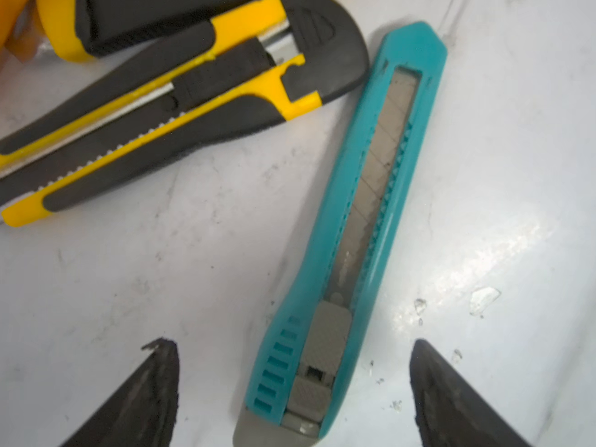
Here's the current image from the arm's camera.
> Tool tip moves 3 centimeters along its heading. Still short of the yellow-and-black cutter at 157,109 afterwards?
Yep
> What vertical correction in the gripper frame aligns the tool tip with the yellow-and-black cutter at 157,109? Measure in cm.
Up 6.2 centimeters
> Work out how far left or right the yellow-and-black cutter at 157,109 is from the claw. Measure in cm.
Left 4.8 centimeters
